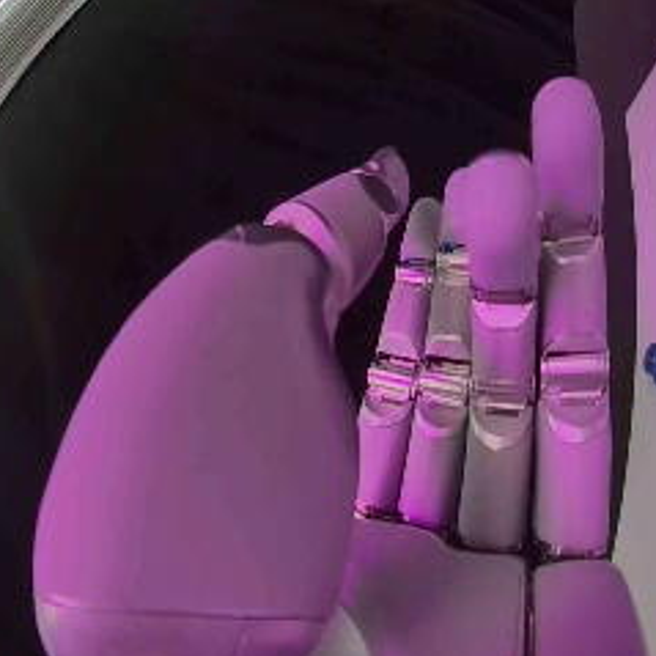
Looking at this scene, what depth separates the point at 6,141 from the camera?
80.9 cm

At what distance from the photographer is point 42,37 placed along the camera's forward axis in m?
0.937

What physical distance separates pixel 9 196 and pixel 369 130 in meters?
0.911

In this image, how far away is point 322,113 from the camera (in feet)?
2.437

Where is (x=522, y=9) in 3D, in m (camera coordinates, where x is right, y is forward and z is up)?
(0.577, 0.862, 0.742)

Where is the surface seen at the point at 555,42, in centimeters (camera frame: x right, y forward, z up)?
(64.2, 82.0, 63.2)

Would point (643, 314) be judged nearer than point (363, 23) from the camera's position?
Yes

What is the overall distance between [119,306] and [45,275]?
22.2cm

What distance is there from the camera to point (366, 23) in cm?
83.4

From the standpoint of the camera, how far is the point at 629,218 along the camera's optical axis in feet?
0.846

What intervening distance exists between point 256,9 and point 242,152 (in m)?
0.438

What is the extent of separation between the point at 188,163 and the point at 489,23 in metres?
0.839

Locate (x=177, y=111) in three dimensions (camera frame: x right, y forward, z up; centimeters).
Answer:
(-35.1, 77.5, 39.9)

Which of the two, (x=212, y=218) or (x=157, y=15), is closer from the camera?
(x=212, y=218)

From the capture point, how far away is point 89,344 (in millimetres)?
623

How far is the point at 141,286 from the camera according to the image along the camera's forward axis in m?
0.649

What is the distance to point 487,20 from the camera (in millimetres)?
839

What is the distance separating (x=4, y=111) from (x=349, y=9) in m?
1.106

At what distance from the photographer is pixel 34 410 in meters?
0.589

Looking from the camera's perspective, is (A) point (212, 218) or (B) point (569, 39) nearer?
(A) point (212, 218)

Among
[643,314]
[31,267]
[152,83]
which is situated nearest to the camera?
[643,314]

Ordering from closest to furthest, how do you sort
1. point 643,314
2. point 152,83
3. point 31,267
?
1. point 643,314
2. point 31,267
3. point 152,83

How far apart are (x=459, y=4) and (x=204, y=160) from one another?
0.780 meters
